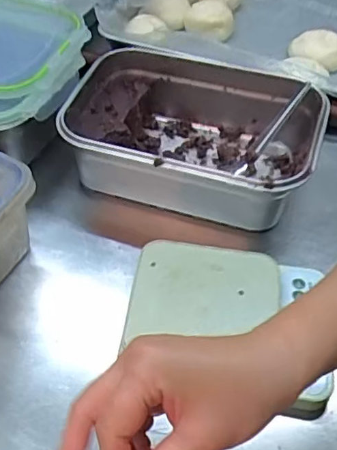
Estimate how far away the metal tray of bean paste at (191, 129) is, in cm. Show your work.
Opposite edges: (63, 103), (315, 167)
True size ≈ 31.1 cm
Size in pixels = sqrt((315 - 63)^2 + (167 - 103)^2) = 260 px
Focal length ≈ 540 px
Distance = focal length * true size / size in pixels = 540 * 31.1 / 260 = 64.6 cm
